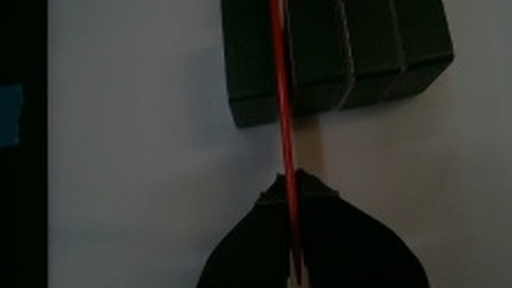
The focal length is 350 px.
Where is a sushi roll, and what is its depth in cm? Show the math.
Position in the image: (368, 39)
Opposite edges: (346, 38), (396, 37)
Size in pixels = sqrt((396 - 346)^2 + (38 - 37)^2) = 50 px
Physical size: about 2.0 cm
Distance = focal length * physical size / size in pixels = 350 * 2.0 / 50 = 14.0 cm
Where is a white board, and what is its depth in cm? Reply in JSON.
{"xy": [130, 180], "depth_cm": 16.6}
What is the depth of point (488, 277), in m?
0.160
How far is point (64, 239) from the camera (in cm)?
16.1
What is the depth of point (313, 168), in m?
0.168
